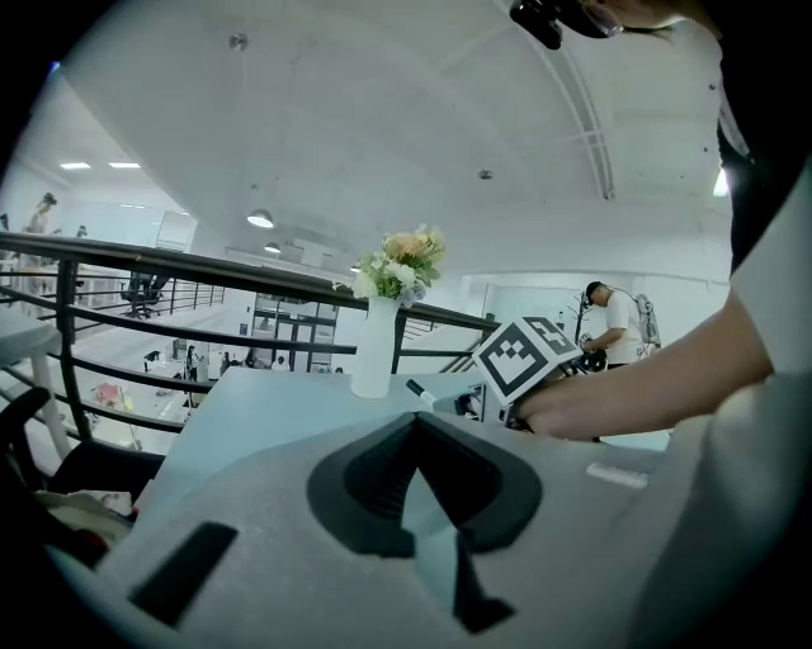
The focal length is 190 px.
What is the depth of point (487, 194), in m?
3.292
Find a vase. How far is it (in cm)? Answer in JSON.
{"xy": [376, 345], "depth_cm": 42.8}
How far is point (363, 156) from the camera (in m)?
2.714
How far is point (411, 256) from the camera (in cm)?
40.9
